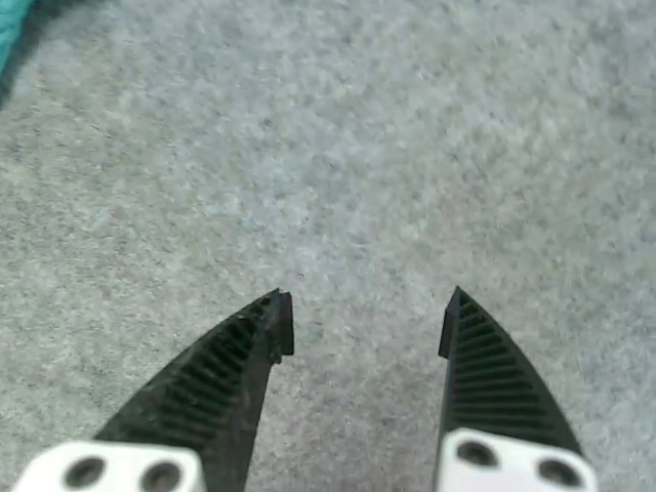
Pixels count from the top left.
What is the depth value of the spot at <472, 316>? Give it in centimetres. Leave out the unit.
11.9

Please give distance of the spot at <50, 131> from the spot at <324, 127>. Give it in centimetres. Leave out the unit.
10.8

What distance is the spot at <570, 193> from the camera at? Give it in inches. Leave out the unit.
8.1

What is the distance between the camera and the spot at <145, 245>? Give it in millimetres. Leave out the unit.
201

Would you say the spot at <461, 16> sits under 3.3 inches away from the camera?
No

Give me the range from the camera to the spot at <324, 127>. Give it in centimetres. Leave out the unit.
18.9

